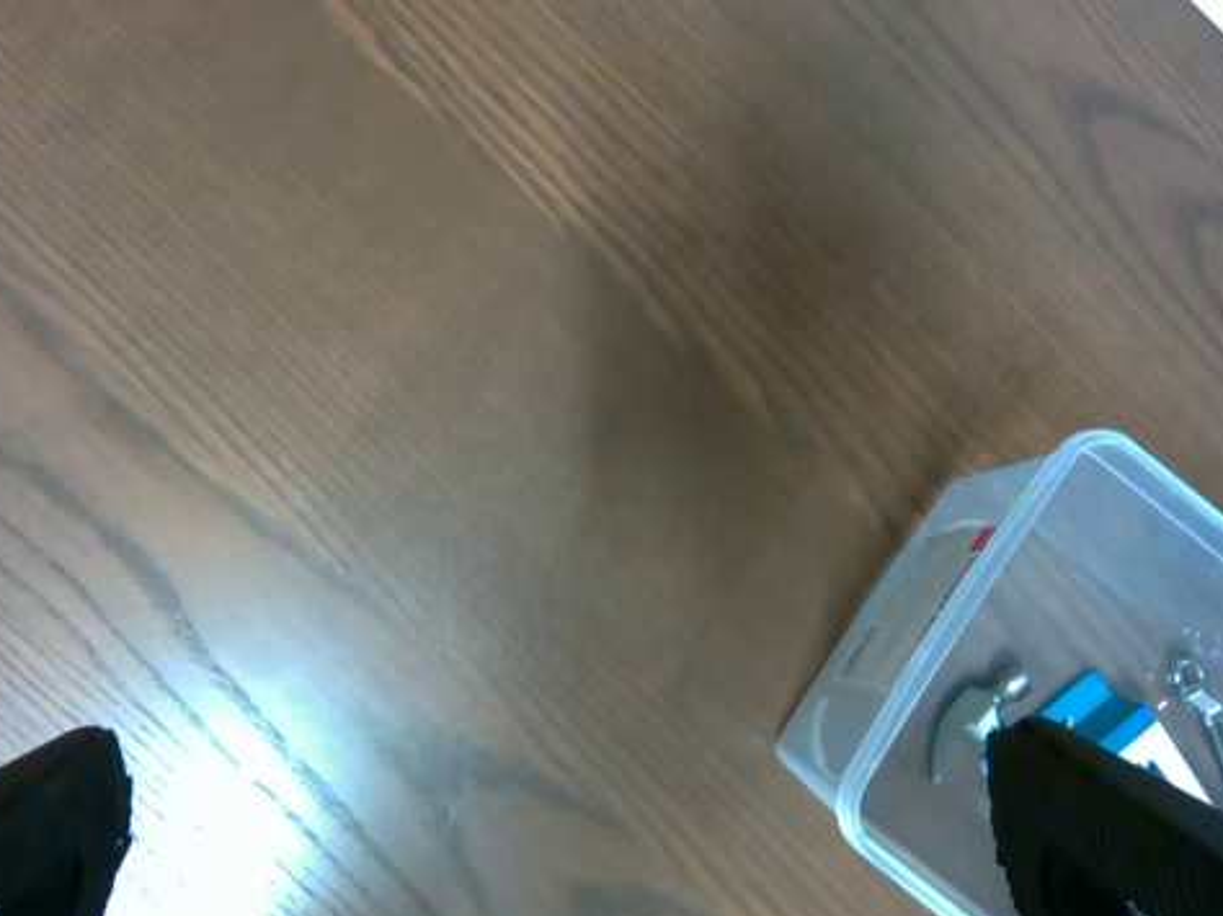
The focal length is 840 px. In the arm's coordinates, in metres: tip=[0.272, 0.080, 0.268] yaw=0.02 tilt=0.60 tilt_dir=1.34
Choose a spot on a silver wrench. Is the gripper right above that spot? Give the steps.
Silver wrench: pixel (1185, 674)
Going straight down, the gripper lands at: (477, 619)
Error right in the picture ~ 0.352 m
Error up in the picture ~ -0.029 m
Picture right, in the arm's axes = (cos(yaw), sin(yaw)) = (cos(0.02), sin(0.02)) = (1.000, 0.020)
Picture up, in the arm's axes = (-sin(yaw), cos(yaw)) = (-0.020, 1.000)
Move = error right * picture right + error up * picture up = 0.352 * (1.000, 0.020) + (-0.029) * (-0.020, 1.000) = (0.353, -0.022) m
Target = tip + move = (0.272, 0.080) + (0.353, -0.022) = (0.625, 0.058) m
Length of the move = sqrt(0.353**2 + (-0.022)**2) = 0.354 m
Lined up (within 0.02 m)? 0.354 >= 0.02, so no
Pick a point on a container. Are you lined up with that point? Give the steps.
Container: pixel (1072, 571)
Going straight down, the gripper lands at: (477, 619)
Error right in the picture ~ 0.292 m
Error up in the picture ~ 0.022 m
Picture right, in the arm's axes = (cos(yaw), sin(yaw)) = (cos(0.02), sin(0.02)) = (1.000, 0.020)
Picture up, in the arm's axes = (-sin(yaw), cos(yaw)) = (-0.020, 1.000)
Move = error right * picture right + error up * picture up = 0.292 * (1.000, 0.020) + 0.022 * (-0.020, 1.000) = (0.292, 0.028) m
Target = tip + move = (0.272, 0.080) + (0.292, 0.028) = (0.564, 0.108) m
Length of the move = sqrt(0.292**2 + 0.028**2) = 0.293 m
Lined up (within 0.02 m)? 0.293 >= 0.02, so no
